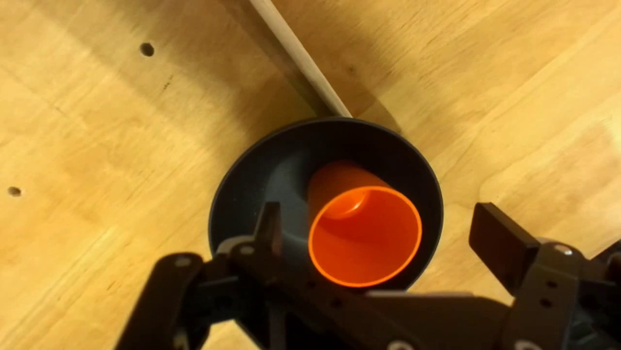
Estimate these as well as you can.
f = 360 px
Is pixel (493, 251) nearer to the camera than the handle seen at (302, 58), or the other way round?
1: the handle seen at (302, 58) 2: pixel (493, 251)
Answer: 2
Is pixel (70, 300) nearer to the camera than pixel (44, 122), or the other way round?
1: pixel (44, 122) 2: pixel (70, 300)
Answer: 1
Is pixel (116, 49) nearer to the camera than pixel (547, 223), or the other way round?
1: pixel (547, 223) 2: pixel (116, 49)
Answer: 2
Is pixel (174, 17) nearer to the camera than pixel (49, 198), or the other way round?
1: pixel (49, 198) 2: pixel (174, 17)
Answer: 2
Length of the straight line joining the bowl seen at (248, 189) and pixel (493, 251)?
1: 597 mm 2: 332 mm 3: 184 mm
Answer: 3
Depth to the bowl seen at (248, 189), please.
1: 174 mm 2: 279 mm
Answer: 2
